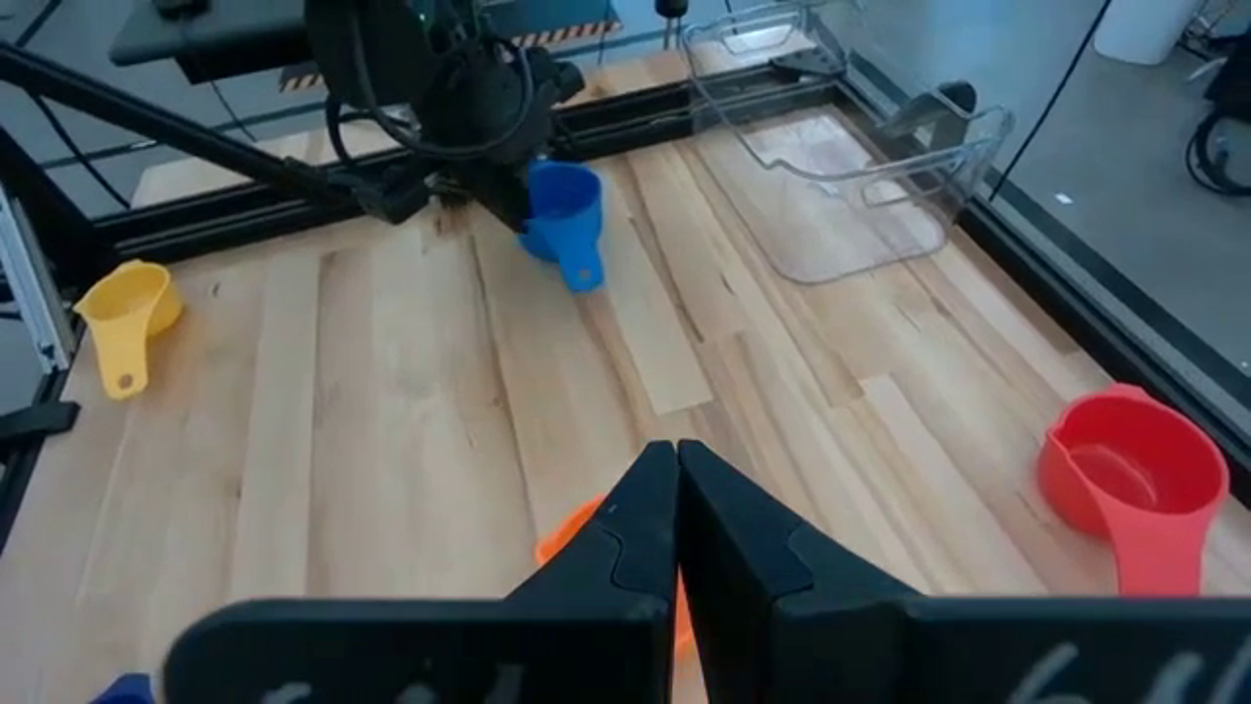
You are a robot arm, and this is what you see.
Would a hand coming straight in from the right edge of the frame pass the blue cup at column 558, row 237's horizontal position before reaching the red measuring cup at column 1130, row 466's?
no
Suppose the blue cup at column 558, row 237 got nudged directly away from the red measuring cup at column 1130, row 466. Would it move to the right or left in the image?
left
